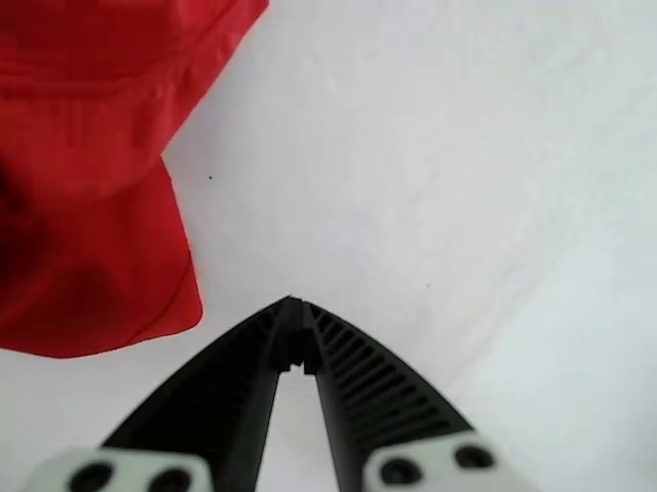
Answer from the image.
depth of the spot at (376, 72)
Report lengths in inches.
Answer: Looks like 5.2 in.
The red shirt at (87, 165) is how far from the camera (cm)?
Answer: The camera is 8.9 cm from the red shirt at (87, 165).
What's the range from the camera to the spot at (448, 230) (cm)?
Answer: It's roughly 16.0 cm from the lens.
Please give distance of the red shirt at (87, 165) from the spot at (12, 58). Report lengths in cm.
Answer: My estimate is 2.2 cm.
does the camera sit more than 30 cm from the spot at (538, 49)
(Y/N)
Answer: N
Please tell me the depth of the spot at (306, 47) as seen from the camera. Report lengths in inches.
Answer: Looks like 5.1 in.
